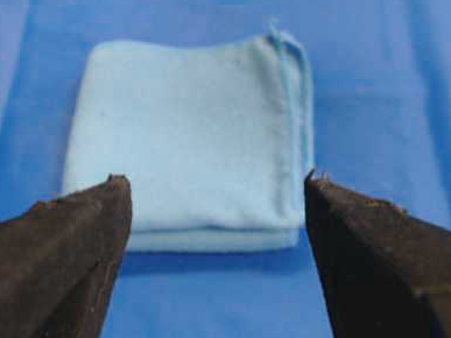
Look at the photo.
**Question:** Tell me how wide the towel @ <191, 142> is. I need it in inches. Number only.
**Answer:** 6.0

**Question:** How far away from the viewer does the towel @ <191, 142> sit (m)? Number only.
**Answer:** 0.455

